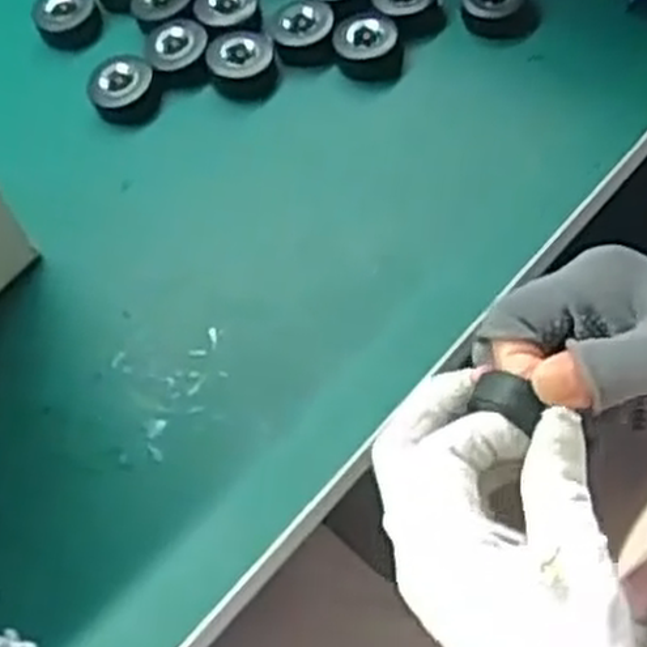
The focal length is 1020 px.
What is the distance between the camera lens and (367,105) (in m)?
0.562

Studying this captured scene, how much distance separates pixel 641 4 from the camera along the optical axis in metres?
0.550

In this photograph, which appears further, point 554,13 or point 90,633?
point 554,13

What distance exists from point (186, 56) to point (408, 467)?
292mm

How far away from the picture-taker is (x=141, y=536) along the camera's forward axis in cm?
45.2

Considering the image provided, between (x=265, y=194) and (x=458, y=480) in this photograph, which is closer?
(x=458, y=480)

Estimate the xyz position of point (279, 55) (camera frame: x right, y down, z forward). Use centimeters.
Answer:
(-2.4, -14.8, 56.4)

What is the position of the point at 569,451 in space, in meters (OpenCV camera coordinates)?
(0.090, 0.047, 0.372)

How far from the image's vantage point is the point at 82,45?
23.57 inches

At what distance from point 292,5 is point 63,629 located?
351mm

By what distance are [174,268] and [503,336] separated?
0.196 meters

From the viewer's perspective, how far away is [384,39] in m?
0.561

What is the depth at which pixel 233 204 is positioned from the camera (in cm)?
54.1

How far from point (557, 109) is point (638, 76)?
0.048 meters

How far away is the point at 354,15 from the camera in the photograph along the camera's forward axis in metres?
0.569

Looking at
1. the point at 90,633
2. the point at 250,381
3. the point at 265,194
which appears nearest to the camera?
the point at 90,633

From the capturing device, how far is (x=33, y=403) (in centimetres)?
49.3

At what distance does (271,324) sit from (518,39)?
0.709 feet

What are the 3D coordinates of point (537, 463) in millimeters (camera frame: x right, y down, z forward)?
(80, 52, 380)

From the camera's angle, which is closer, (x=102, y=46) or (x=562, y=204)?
(x=562, y=204)

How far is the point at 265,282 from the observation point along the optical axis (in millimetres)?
513

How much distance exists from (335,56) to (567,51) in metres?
0.129

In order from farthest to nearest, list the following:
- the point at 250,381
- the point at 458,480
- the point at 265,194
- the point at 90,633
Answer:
the point at 265,194
the point at 250,381
the point at 90,633
the point at 458,480
